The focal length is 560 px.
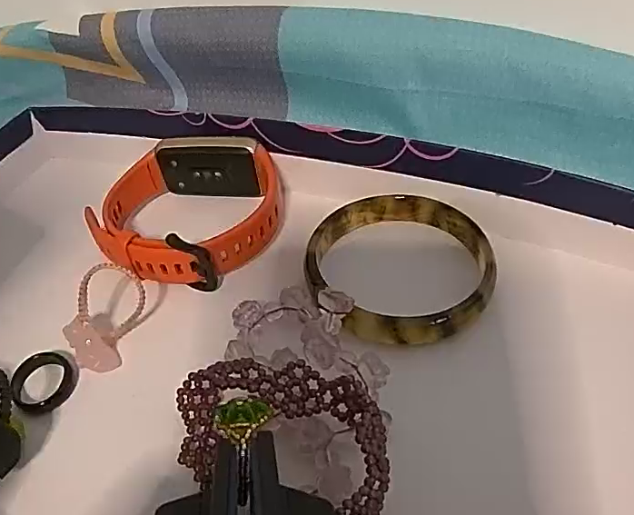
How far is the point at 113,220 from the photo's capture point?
0.193 meters

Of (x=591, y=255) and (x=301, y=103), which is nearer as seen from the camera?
(x=591, y=255)

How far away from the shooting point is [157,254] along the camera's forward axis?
174 mm

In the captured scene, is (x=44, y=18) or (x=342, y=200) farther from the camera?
(x=44, y=18)

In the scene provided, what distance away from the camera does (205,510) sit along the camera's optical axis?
0.090 metres

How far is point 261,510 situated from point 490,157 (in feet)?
0.441

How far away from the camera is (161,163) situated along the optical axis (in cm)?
21.2

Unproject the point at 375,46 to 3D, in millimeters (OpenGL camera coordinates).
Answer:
(29, 99, -248)

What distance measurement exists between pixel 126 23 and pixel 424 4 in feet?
0.562

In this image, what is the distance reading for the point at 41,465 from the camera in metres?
0.136

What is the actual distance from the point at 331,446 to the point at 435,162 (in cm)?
10.5

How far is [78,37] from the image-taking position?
311 millimetres

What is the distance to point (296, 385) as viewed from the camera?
0.441 feet

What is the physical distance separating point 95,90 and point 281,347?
26.8 cm

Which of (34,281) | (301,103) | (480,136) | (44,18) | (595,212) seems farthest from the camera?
(44,18)

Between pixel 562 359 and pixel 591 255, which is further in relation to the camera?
pixel 591 255

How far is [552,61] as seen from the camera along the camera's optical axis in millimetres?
219

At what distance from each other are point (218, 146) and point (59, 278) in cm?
7.8

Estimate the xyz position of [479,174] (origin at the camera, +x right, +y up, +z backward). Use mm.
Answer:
(55, 28, -182)

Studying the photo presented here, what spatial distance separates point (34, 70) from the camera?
343mm

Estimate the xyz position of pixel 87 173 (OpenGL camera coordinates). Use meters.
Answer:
(-0.105, 0.041, -0.242)

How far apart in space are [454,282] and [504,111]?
0.340 ft

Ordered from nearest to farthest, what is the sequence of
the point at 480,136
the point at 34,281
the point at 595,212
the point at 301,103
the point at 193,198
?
the point at 595,212, the point at 34,281, the point at 193,198, the point at 480,136, the point at 301,103
